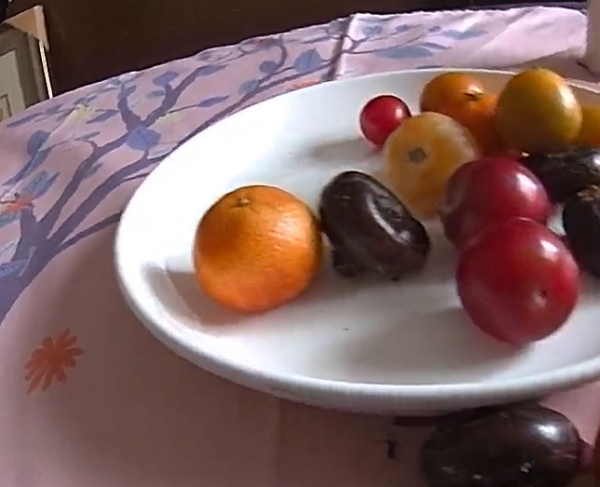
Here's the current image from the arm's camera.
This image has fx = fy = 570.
Tell me the distance between the camera and the spot at pixel column 12, row 323. Measure in centimetres. Digits only. 26.2
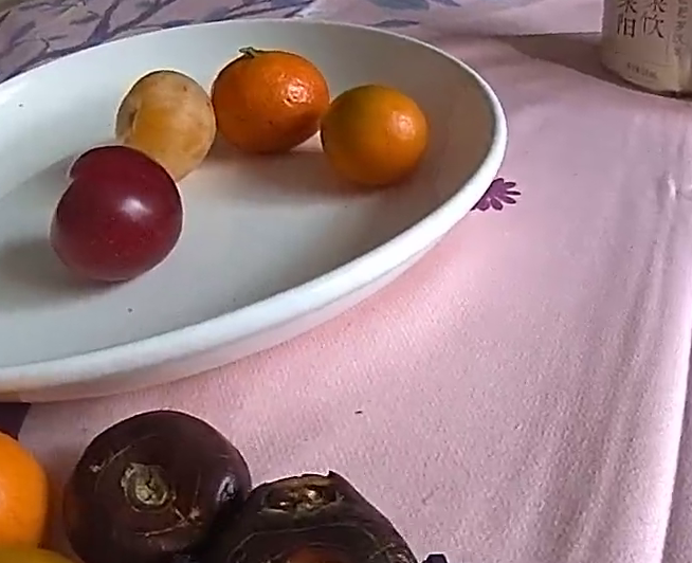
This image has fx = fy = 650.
Tell me the distance between the camera and the spot at pixel column 426, row 525. Measure in centimetres. Digits only. 13.4
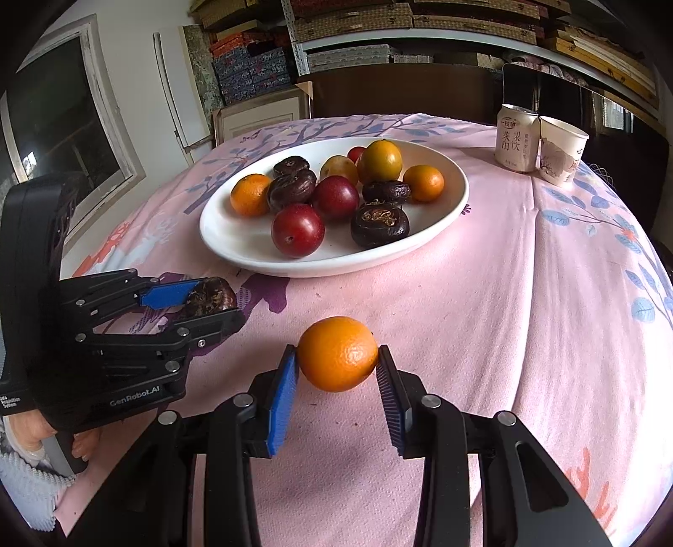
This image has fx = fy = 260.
Tell me the distance between the camera and the spot at pixel column 122, row 304. Measure in centimetres. Digits only. 13.5
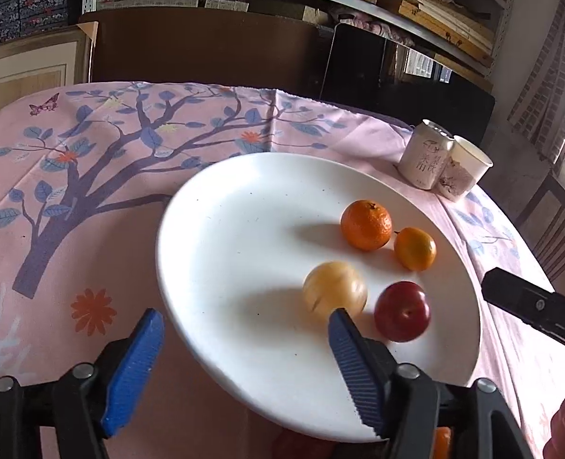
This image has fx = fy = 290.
Tell me the distance between the camera and the spot at pixel column 260, row 19. Measure in centimetres. Digits only. 85.4
